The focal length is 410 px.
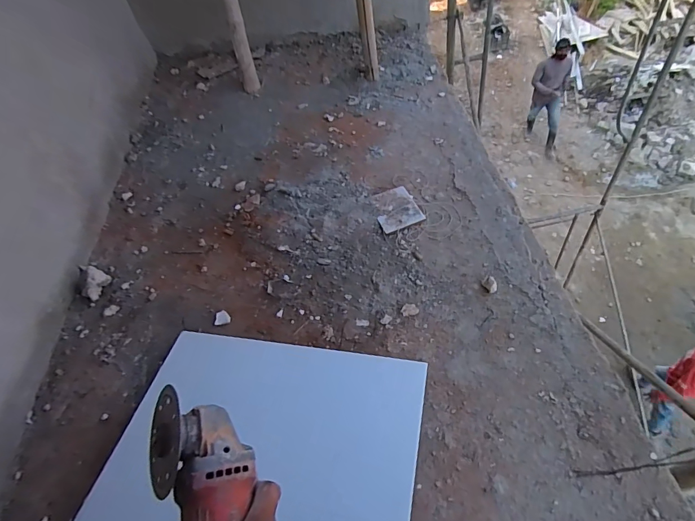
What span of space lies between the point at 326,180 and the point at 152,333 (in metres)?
0.555

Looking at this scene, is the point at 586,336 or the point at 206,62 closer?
the point at 586,336

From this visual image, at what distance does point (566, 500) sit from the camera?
0.583 meters

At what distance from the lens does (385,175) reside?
112.1 centimetres

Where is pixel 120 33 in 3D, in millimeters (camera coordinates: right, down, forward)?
(-756, -768, 1462)

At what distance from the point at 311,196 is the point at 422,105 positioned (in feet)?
1.765

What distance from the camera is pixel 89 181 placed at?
112.8 cm

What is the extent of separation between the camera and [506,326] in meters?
0.780

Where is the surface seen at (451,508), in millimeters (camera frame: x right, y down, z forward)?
(161, 381, 609)

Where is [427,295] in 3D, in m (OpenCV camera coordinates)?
(0.176, 0.074, 0.858)

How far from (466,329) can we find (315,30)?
4.713 ft

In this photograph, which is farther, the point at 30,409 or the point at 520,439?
the point at 30,409

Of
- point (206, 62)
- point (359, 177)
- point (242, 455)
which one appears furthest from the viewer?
point (206, 62)

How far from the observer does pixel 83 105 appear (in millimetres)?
1231

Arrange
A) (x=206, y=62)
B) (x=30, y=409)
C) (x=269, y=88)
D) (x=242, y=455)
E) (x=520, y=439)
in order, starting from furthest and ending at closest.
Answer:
(x=206, y=62) > (x=269, y=88) > (x=30, y=409) > (x=520, y=439) > (x=242, y=455)

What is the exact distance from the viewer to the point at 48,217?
3.232 feet

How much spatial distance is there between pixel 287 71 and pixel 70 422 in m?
1.286

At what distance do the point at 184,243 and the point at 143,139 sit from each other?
566 mm

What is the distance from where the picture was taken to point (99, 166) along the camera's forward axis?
1.202 meters

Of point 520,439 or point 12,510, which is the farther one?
point 12,510

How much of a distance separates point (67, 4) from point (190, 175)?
23.10 inches

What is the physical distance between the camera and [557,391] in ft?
2.241

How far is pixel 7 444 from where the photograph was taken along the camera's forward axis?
0.782 metres
